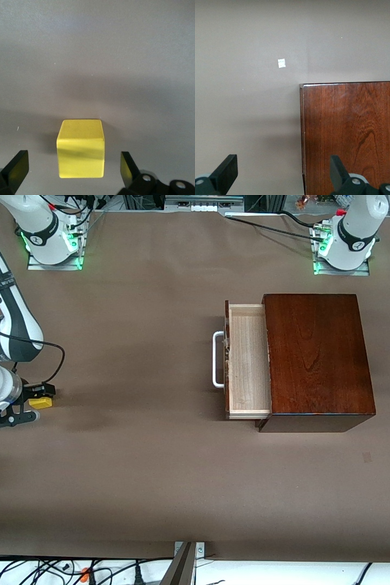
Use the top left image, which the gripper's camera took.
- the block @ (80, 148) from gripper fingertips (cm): 1.0
